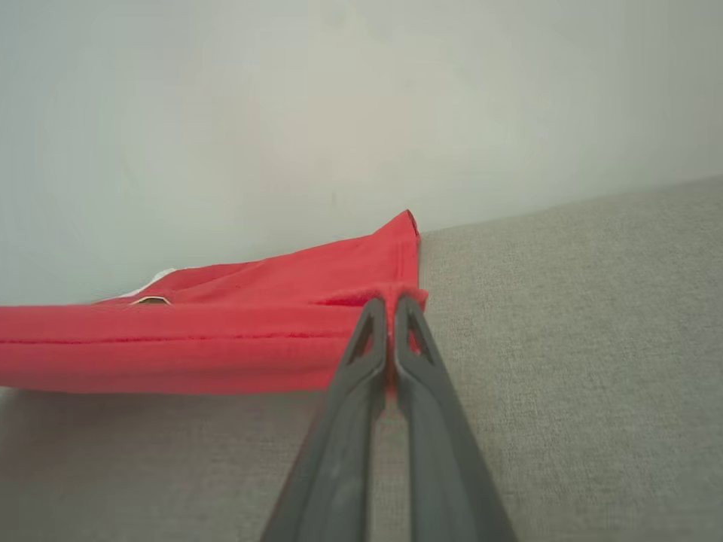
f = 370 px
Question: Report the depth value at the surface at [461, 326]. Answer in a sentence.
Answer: From the look of it, the surface at [461, 326] is 0.254 m from the camera.

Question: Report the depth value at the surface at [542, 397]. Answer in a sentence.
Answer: The camera is separated from the surface at [542, 397] by 0.186 m.

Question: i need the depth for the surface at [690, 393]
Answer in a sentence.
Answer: From the viewpoint of this photo, the surface at [690, 393] is 0.158 m away.

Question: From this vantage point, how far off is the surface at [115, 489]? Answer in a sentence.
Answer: From the viewpoint of this photo, the surface at [115, 489] is 0.238 m away.

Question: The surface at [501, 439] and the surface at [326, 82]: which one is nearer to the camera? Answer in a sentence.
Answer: Comparing how far the surface at [501, 439] and the surface at [326, 82] are from the camera, the nearer is the surface at [501, 439].

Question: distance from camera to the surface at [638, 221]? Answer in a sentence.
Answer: Relative to the camera, the surface at [638, 221] sits at a depth of 0.300 m.

